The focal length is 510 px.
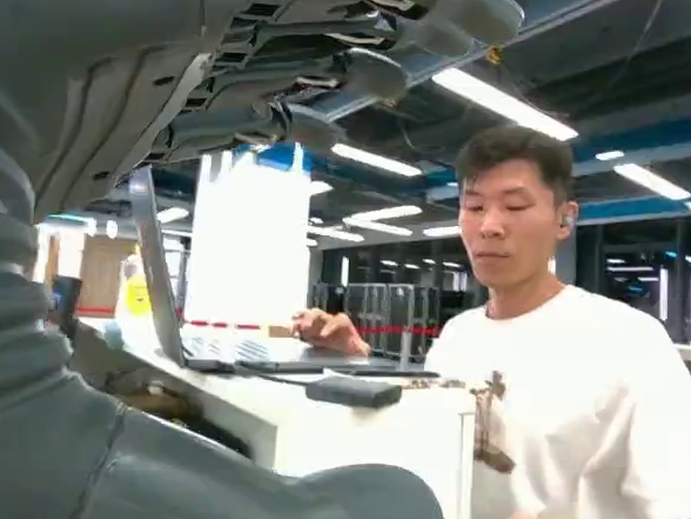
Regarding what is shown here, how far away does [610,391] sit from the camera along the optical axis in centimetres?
61.1

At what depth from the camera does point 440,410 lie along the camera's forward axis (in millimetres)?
451

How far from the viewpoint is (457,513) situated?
45.4cm

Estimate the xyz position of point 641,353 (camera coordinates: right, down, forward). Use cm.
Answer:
(38.2, 12.2, 62.1)

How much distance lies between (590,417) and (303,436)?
41.9cm

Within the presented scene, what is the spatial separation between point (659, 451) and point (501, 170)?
393 mm

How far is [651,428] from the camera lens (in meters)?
0.576

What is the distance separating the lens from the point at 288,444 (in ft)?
1.229

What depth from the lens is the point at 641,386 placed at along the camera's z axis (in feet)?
1.972

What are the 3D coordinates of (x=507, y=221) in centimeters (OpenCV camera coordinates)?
(21.6, -5.0, 66.5)

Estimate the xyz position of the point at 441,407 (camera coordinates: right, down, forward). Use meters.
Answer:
(0.087, 0.134, 0.452)

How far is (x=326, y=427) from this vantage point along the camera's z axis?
39.0cm

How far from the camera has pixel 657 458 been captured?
1.834 ft

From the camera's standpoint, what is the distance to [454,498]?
1.485 ft
